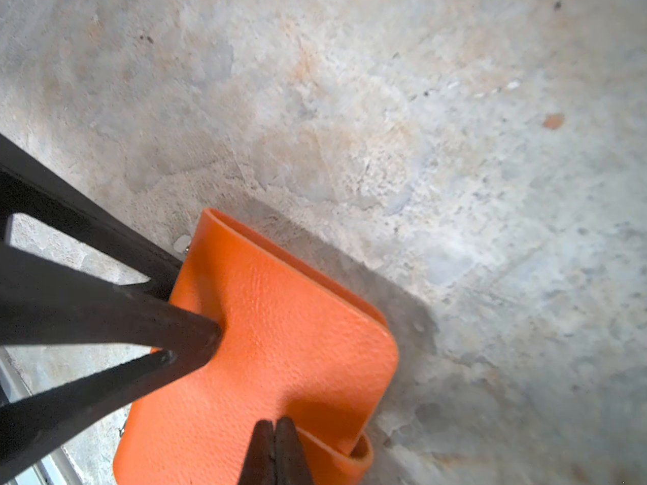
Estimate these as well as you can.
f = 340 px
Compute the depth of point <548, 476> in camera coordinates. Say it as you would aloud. Nine centimetres.
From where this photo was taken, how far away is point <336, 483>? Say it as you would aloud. Nine centimetres.
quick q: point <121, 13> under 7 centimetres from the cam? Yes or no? No.
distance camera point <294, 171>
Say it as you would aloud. Eleven centimetres.
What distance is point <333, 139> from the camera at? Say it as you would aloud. Eleven centimetres.
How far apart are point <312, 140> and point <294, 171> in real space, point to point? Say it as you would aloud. One centimetre.
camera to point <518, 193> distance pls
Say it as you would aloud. Nine centimetres.
